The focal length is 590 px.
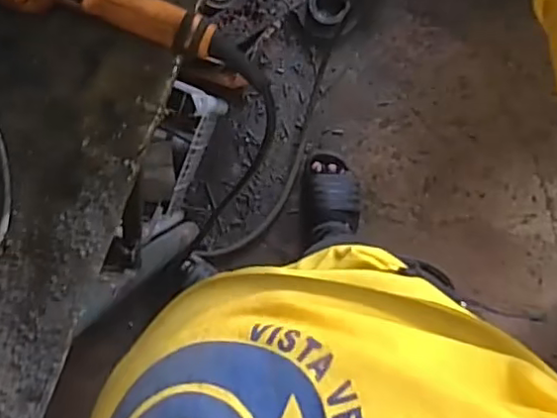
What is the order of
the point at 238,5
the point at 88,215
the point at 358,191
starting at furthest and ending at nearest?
the point at 358,191 > the point at 238,5 > the point at 88,215

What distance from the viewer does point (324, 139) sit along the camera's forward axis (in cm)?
129.5

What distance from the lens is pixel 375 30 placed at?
4.045ft

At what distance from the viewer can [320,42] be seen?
124.0cm

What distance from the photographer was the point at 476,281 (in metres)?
1.309

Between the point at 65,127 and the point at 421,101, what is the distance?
38.61 inches

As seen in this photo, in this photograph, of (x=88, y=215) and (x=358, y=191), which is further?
(x=358, y=191)

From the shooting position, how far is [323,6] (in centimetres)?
120.7

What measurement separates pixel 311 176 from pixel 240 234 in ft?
0.654

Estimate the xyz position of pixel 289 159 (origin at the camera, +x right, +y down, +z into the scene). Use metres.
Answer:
(0.022, -0.113, 1.307)

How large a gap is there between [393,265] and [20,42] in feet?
1.202

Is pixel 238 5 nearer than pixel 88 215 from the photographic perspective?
No

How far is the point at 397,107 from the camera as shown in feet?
4.188

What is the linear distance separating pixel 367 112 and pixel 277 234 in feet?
1.075

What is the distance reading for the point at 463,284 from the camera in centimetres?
131.1

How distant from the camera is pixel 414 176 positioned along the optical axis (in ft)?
4.248

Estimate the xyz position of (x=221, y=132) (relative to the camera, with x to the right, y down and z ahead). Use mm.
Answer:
(-128, -173, 1293)

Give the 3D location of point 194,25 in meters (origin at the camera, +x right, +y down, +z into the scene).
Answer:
(-0.056, -0.123, 0.378)

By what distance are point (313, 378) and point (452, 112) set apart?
1.079 m

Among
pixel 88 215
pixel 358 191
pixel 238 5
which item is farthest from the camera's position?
pixel 358 191

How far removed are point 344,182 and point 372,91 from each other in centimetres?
20.7

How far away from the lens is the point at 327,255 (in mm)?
571

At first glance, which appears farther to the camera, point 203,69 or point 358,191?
point 358,191
